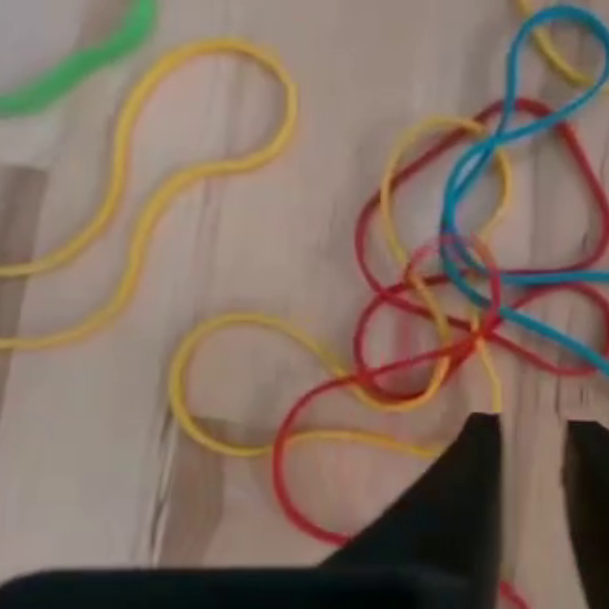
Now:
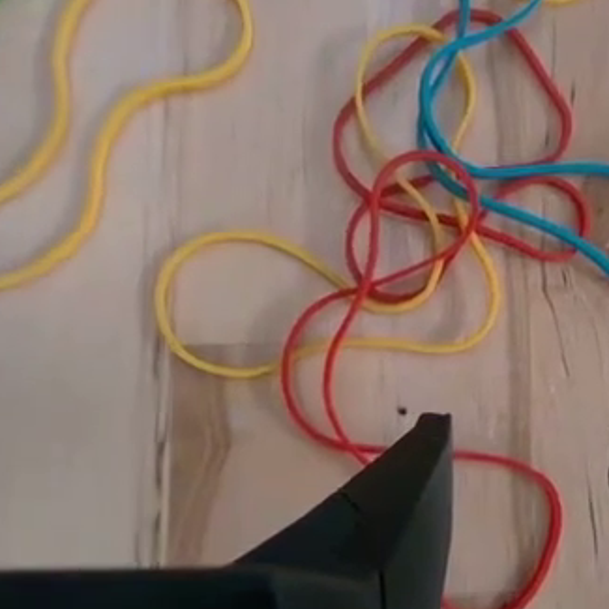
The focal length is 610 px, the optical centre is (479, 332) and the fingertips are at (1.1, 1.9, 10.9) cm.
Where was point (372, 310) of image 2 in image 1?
[370, 406]
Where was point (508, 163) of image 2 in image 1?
[537, 267]
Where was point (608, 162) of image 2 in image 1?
out of view
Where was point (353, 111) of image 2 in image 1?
[378, 204]
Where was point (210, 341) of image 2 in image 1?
[215, 417]
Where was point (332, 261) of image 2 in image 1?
[339, 353]
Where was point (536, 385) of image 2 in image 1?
[532, 505]
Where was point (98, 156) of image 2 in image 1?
[140, 231]
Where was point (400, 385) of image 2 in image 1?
[389, 484]
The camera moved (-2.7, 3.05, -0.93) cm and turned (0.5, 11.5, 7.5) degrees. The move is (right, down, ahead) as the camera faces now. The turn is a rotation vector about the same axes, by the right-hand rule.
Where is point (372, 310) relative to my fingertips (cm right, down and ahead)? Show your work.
Same point in image 1: (370, 406)
Lens distortion: small
Corrected for the turn = (370, 406) rotated by (-0.5, -11.5, -7.5) degrees = (249, 439)
Parallax in y = 439 - 310 = 129 px
Pixels from centre = 439 - 332 = 107 px
Depth = (focal length * move down - pixels from centre * move ahead) / parallax = (610 * 3.05 - 107 * (-0.93)) / 129 = (1860.5 - (-99.51)) / 129 = 1960.01 / 129 = 15.2 cm
Right of the camera = (x - centre x) * depth / focal length = (372 - 479) * 15.2 / 610 = -2.7 cm
Down from the camera = (y - centre y) * depth / focal length = (310 - 332) * 15.2 / 610 = -0.5 cm
Offset = (right, down, depth) - fingertips = (-2.7, -0.5, 15.2) - (1.1, 1.9, 10.9) = (-3.8, -2.4, 4.3) cm
Would closing now pinch that exact spot? no
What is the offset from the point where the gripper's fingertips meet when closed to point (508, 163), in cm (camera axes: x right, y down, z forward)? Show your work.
Same point in image 1: (537, 267)
Lens distortion: small
Corrected for the turn = (537, 267) rotated by (-0.5, -11.5, -7.5) degrees = (406, 273)
Parallax in y = 273 - 163 = 110 px
Pixels from centre = 273 - 332 = -59 px
Depth = (focal length * move down - pixels from centre * move ahead) / parallax = (610 * 3.05 - (-59) * (-0.93)) / 110 = (1860.5 - 54.87) / 110 = 1805.63 / 110 = 16.4 cm
Right of the camera = (x - centre x) * depth / focal length = (508 - 479) * 16.4 / 610 = 0.8 cm
Down from the camera = (y - centre y) * depth / focal length = (163 - 332) * 16.4 / 610 = -4.5 cm
Offset = (right, down, depth) - fingertips = (0.8, -4.5, 16.4) - (1.1, 1.9, 10.9) = (-0.3, -6.4, 5.5) cm
Would closing now pinch that exact spot? no
